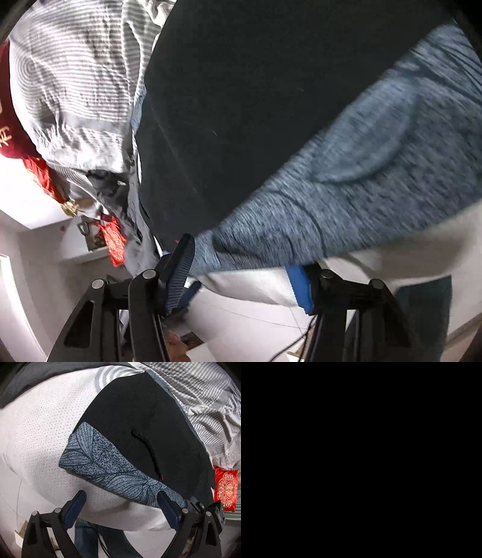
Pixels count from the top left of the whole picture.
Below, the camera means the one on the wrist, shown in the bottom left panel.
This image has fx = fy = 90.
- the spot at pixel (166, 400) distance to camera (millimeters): 184
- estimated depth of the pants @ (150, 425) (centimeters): 12.9
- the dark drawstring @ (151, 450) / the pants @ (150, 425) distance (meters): 0.040
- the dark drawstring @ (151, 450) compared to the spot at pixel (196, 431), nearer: dark drawstring @ (151, 450)
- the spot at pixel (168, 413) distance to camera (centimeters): 16.8
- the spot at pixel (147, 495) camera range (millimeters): 122
